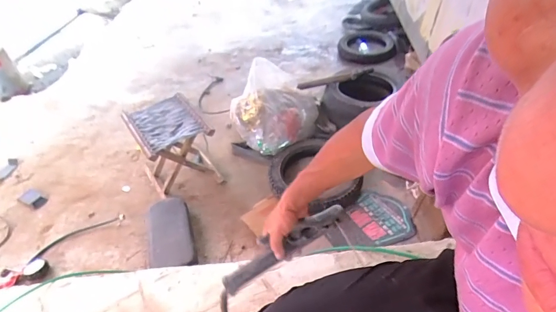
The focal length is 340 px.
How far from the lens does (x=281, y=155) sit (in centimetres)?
141.1

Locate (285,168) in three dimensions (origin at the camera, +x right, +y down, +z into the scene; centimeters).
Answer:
(3.1, 5.1, 138.1)

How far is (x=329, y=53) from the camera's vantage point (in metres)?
2.211

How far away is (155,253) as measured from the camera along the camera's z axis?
1134 mm

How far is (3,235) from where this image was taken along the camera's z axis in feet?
4.254

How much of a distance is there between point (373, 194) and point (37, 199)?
1.366 m

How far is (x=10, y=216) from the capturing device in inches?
52.42

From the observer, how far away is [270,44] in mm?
2127

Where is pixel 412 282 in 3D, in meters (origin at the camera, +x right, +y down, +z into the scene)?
(0.150, 0.142, 0.378)

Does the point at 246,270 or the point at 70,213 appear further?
the point at 70,213

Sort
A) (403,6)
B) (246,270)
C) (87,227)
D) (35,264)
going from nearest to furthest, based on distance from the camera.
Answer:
(246,270), (35,264), (87,227), (403,6)

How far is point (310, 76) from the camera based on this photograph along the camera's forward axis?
1984 millimetres

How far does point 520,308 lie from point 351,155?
12.80 inches

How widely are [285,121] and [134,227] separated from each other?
0.700 metres

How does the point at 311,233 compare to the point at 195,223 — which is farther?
the point at 195,223

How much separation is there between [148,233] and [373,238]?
78.3 centimetres

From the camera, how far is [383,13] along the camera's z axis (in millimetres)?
2429

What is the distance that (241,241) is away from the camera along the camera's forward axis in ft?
3.918

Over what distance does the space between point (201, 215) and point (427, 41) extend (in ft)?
3.917

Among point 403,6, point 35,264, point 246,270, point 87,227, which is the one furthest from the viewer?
point 403,6

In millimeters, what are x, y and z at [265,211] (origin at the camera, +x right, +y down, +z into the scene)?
(-47, 213, 1297)

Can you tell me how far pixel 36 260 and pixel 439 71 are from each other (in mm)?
1356

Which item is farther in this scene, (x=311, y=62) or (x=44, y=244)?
(x=311, y=62)
